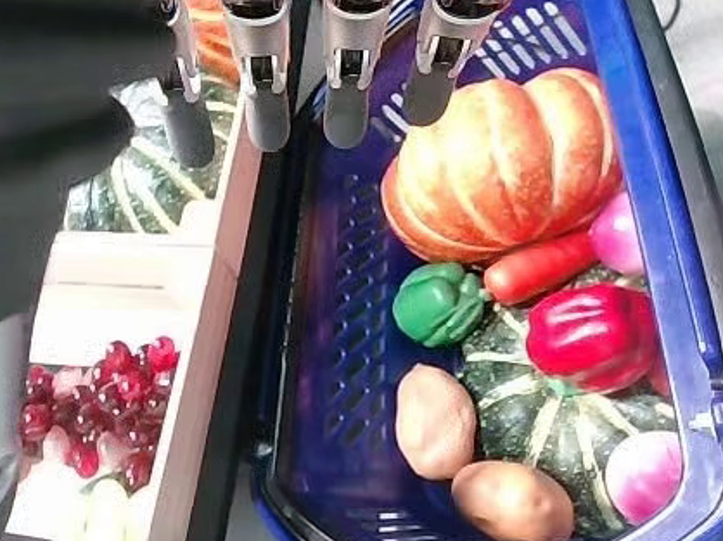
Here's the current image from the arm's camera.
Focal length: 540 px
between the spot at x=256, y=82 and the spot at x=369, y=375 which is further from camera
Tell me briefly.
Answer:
The spot at x=369, y=375, by depth.
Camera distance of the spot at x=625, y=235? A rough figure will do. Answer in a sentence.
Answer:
It's roughly 44 cm from the lens.
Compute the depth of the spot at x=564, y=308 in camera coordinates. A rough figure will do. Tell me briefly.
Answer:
Somewhere near 40 cm.
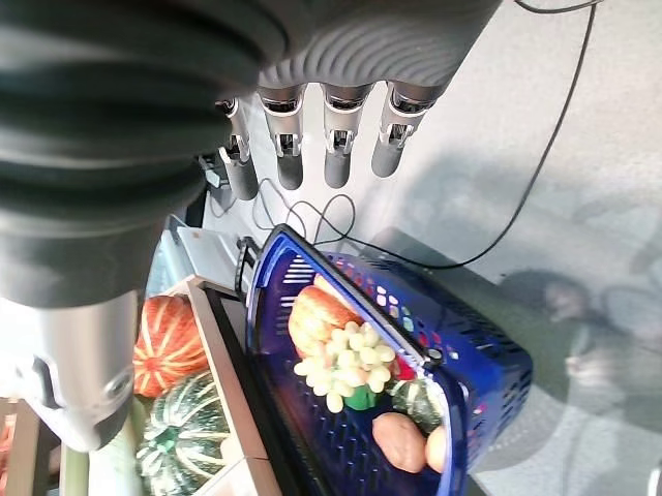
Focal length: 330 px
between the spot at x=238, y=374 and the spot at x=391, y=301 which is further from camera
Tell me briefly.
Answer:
The spot at x=238, y=374, by depth.
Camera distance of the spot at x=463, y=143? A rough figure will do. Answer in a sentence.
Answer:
It's roughly 66 cm from the lens.
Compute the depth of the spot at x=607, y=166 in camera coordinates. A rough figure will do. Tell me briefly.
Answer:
Somewhere near 48 cm.
